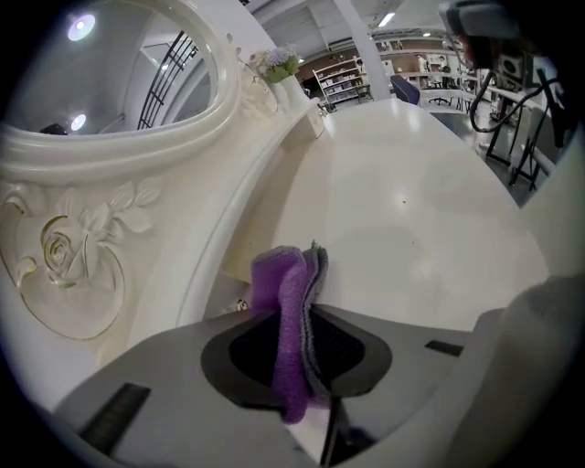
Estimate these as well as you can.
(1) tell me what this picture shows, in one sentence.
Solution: a gripper is holding a folded cloth over a glossy white dressing table with an ornate mirror, in a large room with shelves and equipment in the background.
(2) what depth is the folded purple cloth @ (285, 288) at
Report lengths in centimetres.
Solution: 10.1 centimeters
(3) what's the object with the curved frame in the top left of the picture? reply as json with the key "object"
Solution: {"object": "mirror"}
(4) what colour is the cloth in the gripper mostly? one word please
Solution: purple
